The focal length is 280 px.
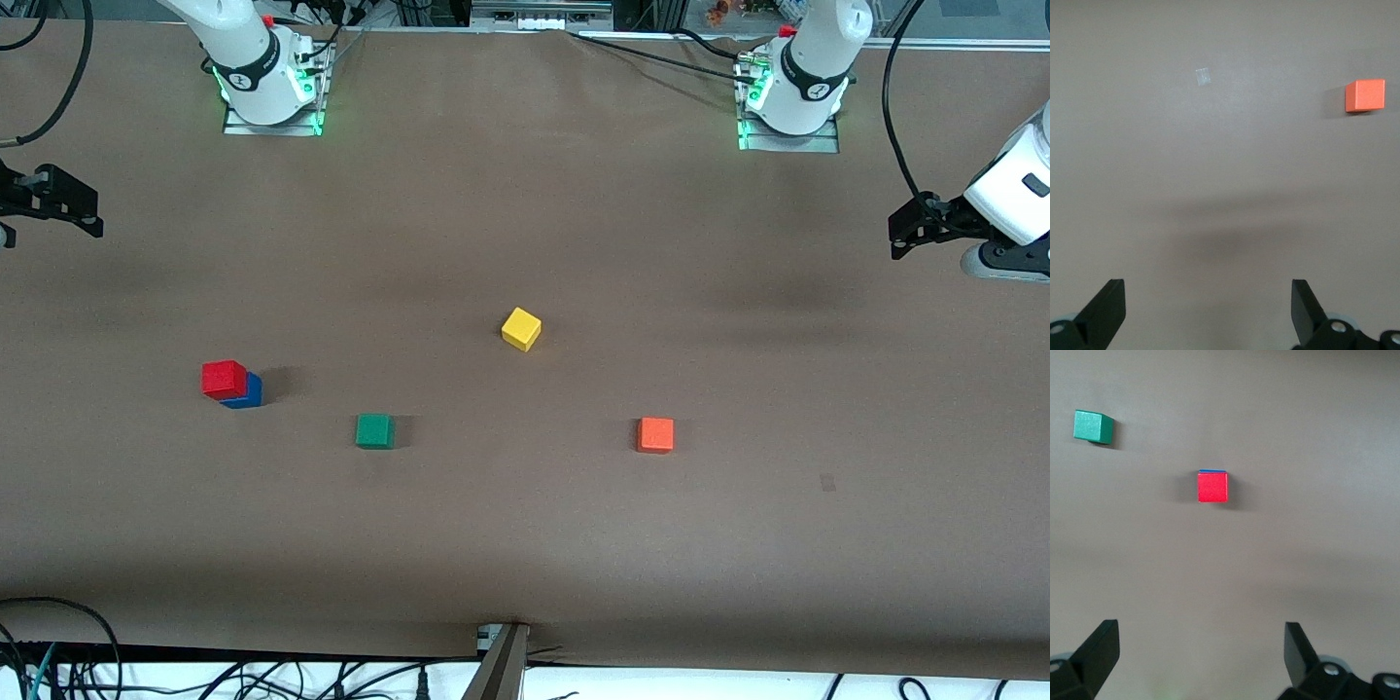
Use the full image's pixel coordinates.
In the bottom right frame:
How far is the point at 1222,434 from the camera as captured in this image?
549 millimetres

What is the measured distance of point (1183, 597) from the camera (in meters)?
0.613

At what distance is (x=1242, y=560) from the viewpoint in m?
0.596

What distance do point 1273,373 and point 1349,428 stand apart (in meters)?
0.179

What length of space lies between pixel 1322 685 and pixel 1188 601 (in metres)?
0.541

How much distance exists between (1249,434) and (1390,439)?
27.4 cm

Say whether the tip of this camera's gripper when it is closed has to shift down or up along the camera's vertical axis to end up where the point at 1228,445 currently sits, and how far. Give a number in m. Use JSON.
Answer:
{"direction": "up", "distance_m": 0.217}

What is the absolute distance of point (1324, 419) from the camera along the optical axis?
543 millimetres

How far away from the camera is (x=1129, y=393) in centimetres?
53.6

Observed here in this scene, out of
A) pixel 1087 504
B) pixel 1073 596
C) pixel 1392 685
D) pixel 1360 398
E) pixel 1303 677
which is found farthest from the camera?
pixel 1073 596

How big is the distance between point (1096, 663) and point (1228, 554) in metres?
0.475

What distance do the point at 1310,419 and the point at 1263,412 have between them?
0.091 m

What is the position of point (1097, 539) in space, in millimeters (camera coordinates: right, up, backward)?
(-269, -31, -589)

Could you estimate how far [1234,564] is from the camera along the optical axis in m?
0.598

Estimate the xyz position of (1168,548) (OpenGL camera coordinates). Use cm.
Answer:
(-11.9, -4.8, -59.2)

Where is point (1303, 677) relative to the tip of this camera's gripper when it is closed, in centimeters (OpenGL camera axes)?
(4.5, -0.4, 4.5)

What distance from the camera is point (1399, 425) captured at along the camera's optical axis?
544 millimetres

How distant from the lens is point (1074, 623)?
62.5cm

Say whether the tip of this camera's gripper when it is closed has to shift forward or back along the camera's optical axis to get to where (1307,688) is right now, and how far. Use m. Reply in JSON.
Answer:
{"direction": "back", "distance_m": 0.067}

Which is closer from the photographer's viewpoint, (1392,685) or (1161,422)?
(1392,685)

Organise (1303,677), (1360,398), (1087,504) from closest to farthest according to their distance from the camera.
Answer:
(1303,677) < (1360,398) < (1087,504)

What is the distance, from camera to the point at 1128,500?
57.4cm

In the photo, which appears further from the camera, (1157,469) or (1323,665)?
(1157,469)

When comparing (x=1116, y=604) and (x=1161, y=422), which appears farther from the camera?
(x=1116, y=604)

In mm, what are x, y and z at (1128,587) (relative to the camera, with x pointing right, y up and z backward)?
(-210, -135, -609)

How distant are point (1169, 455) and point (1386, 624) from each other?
0.591 metres

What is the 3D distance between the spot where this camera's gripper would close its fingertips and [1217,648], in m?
0.520
